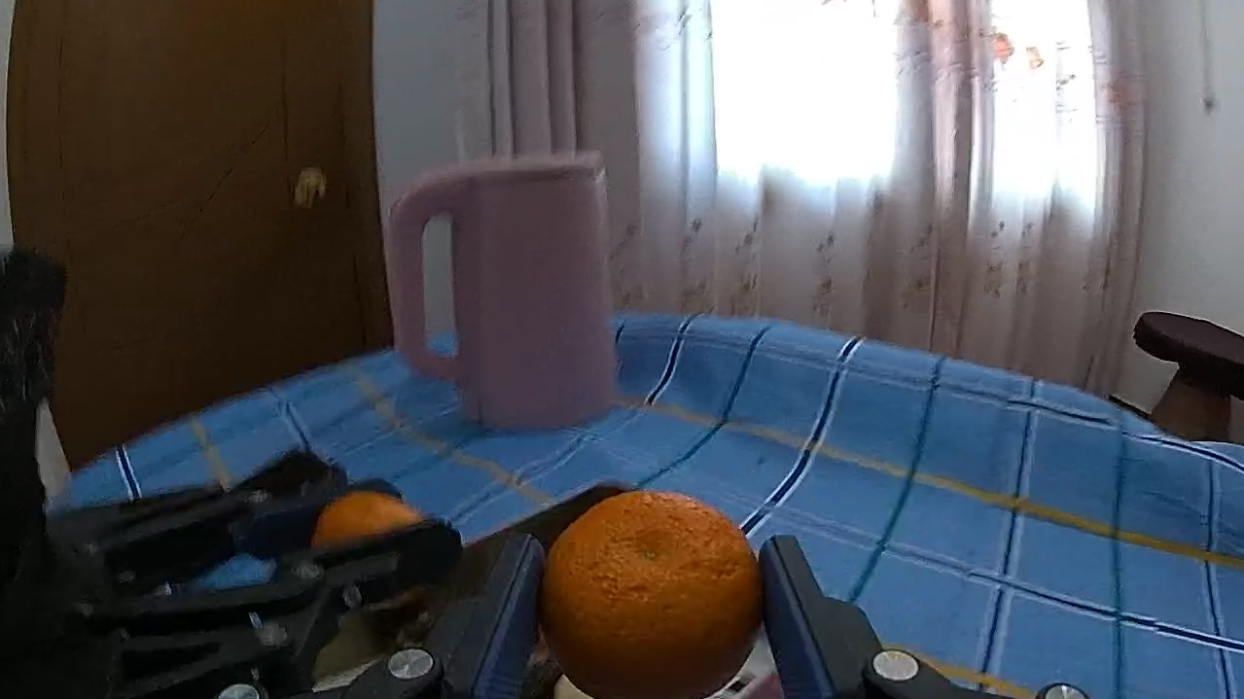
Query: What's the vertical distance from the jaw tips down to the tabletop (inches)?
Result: 5.0 in.
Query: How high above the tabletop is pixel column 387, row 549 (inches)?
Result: 4.8 in.
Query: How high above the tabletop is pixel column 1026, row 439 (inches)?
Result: 1.4 in.
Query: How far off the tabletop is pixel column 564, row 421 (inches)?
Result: 0.0 in.
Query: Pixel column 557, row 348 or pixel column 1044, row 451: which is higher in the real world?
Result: Pixel column 557, row 348.
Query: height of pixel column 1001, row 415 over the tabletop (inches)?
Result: 1.7 in.
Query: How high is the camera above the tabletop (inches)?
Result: 8.4 in.
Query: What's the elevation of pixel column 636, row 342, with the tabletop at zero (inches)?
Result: 1.2 in.
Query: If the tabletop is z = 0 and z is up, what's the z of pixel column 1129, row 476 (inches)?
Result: 1.3 in.
